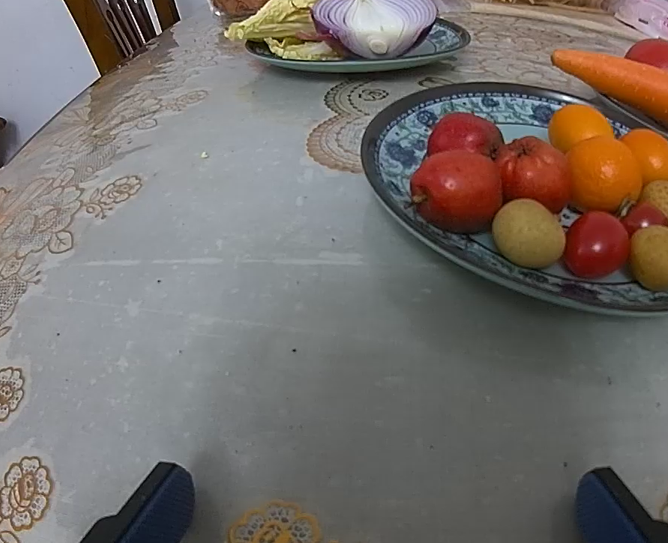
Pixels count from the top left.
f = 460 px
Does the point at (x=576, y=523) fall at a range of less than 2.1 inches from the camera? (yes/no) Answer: No.
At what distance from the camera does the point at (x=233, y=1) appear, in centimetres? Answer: Roughly 48.2 centimetres.
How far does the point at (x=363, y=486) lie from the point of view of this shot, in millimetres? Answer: That's 109 millimetres.
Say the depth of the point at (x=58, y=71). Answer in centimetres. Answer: Roughly 117.1 centimetres.
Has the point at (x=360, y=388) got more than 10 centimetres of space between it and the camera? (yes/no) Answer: Yes.
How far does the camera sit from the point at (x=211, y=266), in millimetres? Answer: About 174 millimetres from the camera.
